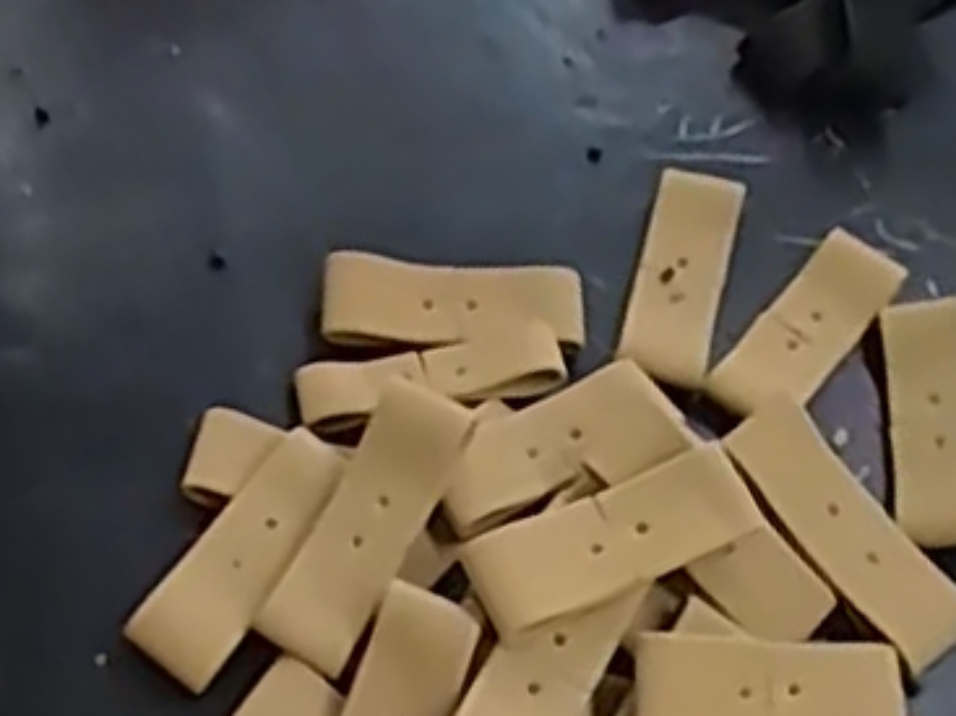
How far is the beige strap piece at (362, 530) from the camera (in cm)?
32.1
